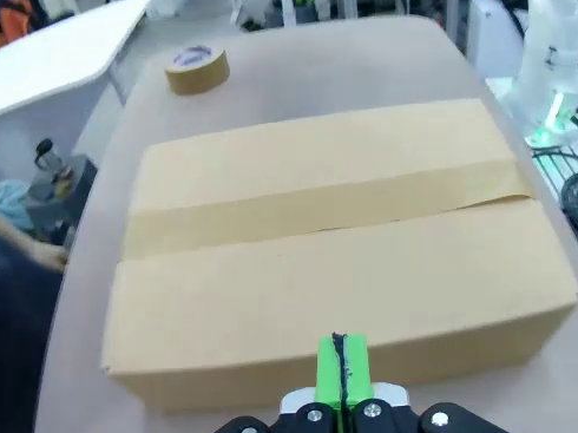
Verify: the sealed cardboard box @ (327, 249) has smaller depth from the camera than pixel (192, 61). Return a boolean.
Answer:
true
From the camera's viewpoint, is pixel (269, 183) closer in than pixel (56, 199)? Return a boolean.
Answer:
true
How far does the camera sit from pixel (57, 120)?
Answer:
roughly 2.6 m
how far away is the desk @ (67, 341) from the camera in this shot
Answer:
roughly 0.4 m
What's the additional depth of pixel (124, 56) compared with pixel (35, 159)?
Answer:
roughly 1.8 m
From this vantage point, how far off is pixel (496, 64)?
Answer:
roughly 1.9 m
